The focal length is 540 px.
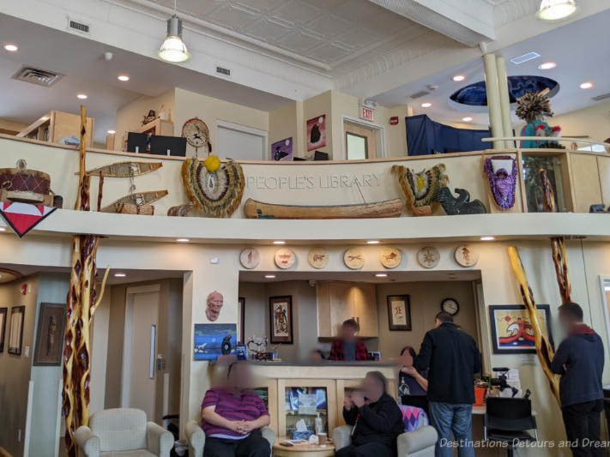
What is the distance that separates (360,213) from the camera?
22.5 feet

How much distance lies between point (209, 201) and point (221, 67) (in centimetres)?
408

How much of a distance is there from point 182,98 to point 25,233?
205 inches

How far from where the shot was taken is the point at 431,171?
7067 mm

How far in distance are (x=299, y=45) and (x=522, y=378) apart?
23.4ft

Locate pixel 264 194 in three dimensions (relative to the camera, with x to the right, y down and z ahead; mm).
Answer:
(-541, -460, 7206)

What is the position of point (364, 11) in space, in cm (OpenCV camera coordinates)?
(102, -374, 931)

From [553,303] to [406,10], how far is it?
4.93 m

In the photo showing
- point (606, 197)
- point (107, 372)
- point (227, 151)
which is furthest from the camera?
point (227, 151)

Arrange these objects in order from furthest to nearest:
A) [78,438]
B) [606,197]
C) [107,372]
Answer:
[107,372]
[606,197]
[78,438]

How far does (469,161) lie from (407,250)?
1471 millimetres

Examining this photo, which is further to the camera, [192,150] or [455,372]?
[192,150]

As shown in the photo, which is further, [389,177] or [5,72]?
[5,72]

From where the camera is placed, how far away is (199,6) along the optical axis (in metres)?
9.02

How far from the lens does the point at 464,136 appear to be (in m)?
10.4

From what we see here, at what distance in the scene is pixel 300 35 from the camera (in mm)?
10055

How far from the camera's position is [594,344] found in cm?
549

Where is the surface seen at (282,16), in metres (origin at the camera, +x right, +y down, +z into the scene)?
(-0.39, -3.72, 9.46)

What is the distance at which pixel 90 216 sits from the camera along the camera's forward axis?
604 centimetres

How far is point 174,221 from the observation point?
6363mm

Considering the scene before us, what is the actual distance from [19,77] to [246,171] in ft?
19.3

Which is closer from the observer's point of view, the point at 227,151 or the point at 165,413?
the point at 165,413

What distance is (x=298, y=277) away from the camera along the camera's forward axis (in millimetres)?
7746
